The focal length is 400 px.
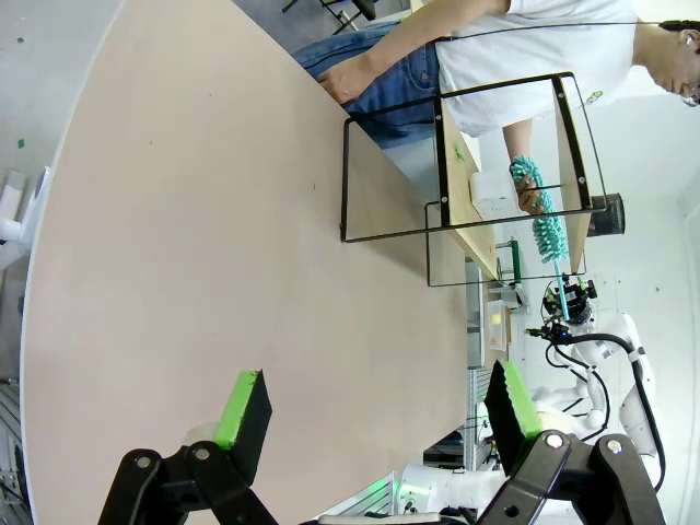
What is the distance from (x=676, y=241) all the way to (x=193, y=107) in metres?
3.810

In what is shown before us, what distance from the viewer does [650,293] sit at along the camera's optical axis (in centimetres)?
272.4

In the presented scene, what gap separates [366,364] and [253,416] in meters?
0.495

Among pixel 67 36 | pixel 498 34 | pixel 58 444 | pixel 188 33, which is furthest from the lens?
pixel 67 36

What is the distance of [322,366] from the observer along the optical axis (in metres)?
0.494

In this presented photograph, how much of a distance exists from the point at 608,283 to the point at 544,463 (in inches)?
141.93

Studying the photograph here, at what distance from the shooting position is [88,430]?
0.720 ft

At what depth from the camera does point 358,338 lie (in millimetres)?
583

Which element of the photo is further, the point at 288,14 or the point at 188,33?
the point at 288,14

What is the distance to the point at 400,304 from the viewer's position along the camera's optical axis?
0.747 m

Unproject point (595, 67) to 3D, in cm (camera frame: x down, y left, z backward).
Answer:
(-41.6, -50.7, -63.3)

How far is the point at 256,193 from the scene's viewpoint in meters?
0.413

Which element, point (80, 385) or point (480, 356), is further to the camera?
point (480, 356)

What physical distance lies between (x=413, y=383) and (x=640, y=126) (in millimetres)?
2471

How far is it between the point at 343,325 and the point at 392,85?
499mm

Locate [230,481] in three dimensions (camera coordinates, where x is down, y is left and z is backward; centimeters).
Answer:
(5.3, 3.0, -8.6)

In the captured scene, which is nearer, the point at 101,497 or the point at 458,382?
the point at 101,497

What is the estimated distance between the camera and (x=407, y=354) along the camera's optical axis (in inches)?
29.63

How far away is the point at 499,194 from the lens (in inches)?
23.90

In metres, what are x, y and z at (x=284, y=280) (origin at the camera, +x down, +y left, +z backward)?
(0.014, 0.074, -0.443)

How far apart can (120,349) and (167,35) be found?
287 millimetres

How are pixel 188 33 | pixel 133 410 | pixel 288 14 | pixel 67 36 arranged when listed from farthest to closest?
pixel 288 14
pixel 67 36
pixel 188 33
pixel 133 410

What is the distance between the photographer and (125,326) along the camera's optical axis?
263 mm
